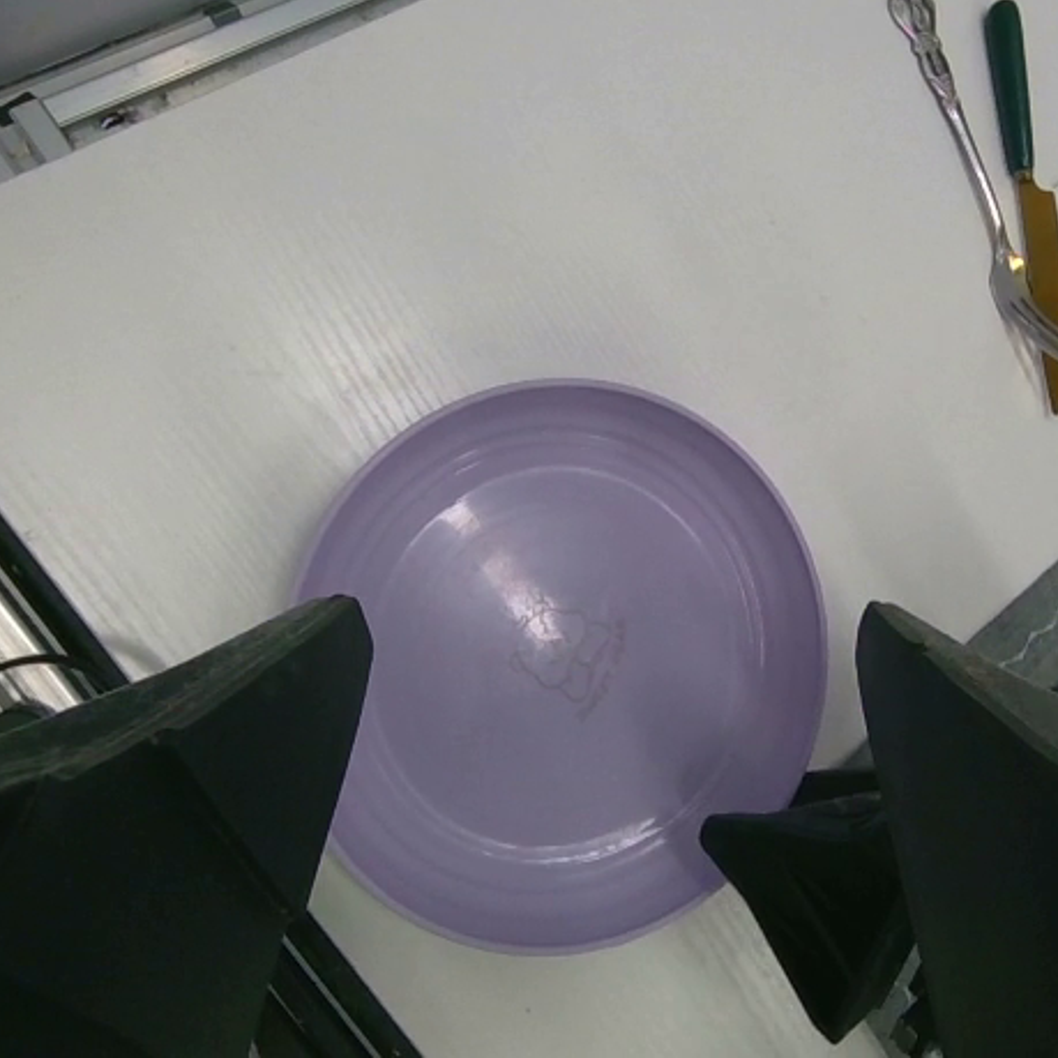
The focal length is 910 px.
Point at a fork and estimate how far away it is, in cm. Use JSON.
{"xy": [911, 3], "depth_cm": 41.2}
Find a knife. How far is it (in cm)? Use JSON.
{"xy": [1003, 19], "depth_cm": 42.1}
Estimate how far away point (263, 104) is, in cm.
31.0
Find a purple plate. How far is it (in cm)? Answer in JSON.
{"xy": [577, 572], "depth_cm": 34.0}
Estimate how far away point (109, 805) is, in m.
0.078
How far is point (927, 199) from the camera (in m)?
0.411
